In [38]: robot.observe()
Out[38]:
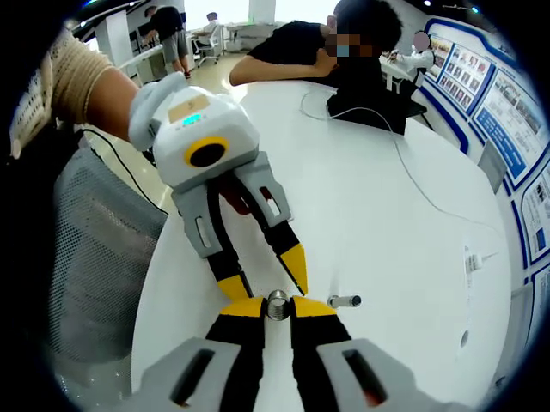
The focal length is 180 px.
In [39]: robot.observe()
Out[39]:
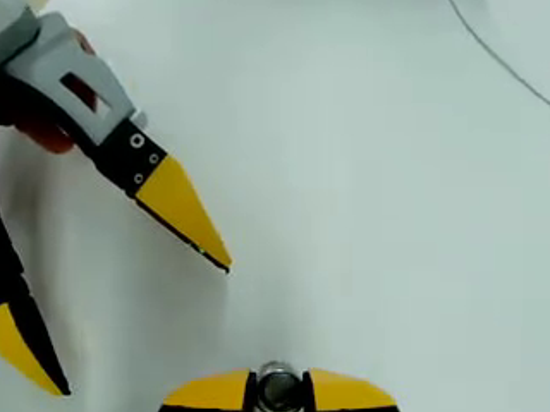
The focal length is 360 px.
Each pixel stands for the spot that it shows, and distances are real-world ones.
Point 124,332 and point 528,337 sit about 22.3 cm from each other.
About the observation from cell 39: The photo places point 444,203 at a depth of 19.6 cm.
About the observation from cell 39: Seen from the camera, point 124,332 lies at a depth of 16.1 cm.
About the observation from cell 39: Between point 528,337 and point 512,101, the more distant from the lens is point 512,101.
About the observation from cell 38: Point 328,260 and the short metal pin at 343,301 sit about 6.6 cm from each other.
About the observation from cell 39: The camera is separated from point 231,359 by 15.9 cm.
